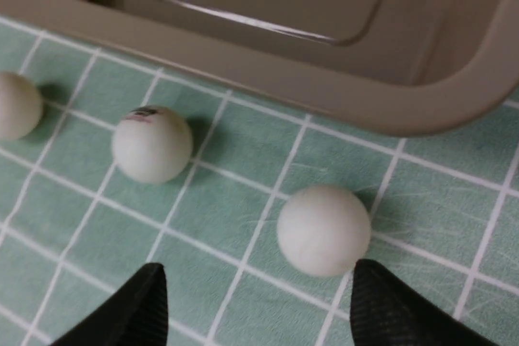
> Looking at the plain ball at (324, 220), how wide is it, in cm?
3.9
> Tell me the distance from the viewpoint to the plain ball at (324, 220). [cm]
17.7
